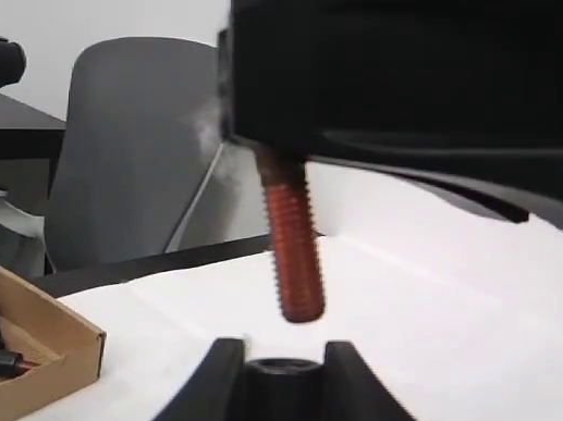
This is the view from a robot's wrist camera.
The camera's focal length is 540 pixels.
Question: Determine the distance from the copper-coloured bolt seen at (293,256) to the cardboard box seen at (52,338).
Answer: Roughly 40.6 cm in a straight line.

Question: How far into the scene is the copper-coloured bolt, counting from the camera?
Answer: I'd say 9.1 cm.

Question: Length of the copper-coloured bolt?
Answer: My estimate is 2.8 cm.

